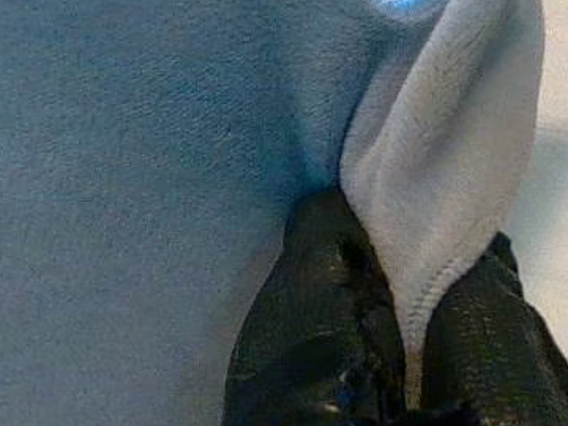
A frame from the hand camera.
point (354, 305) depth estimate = 7 cm
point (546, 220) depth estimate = 30 cm
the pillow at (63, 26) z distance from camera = 8 cm
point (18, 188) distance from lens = 9 cm
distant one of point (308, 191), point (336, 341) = point (308, 191)
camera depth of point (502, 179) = 8 cm
